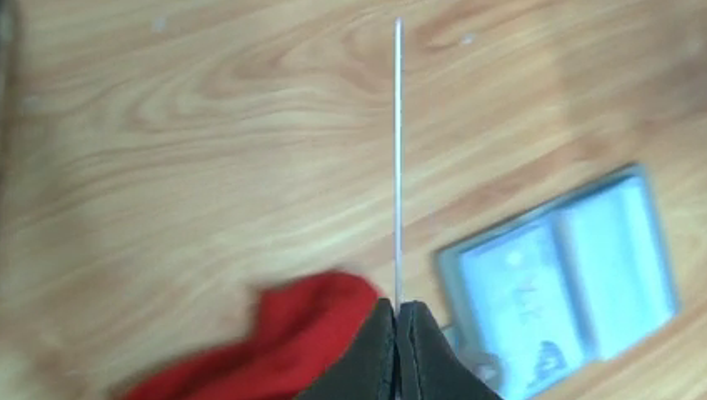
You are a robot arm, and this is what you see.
[INFO] nearest pick (the spot at (666, 215), the spot at (132, 167)): the spot at (132, 167)
[INFO] the spot at (371, 392) distance from viewpoint: 3.6 inches
[INFO] the spot at (75, 75) camera depth: 12.7 inches
[INFO] the spot at (154, 360) depth (from camera): 13.3 inches
[INFO] the spot at (172, 189) z-depth: 13.3 inches
[INFO] the spot at (14, 104) depth: 12.3 inches
[INFO] true distance the spot at (132, 167) to the spot at (14, 104): 2.1 inches
